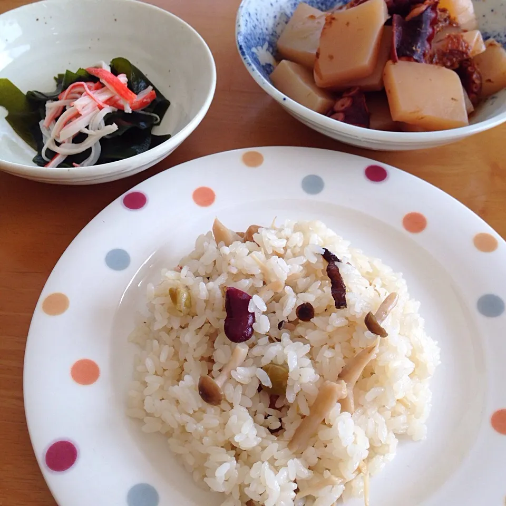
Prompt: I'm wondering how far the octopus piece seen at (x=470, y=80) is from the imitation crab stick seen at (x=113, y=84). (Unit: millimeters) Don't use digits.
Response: one hundred seventy-two millimetres

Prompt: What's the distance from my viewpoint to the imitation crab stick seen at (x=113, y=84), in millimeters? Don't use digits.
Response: three hundred fifty-four millimetres

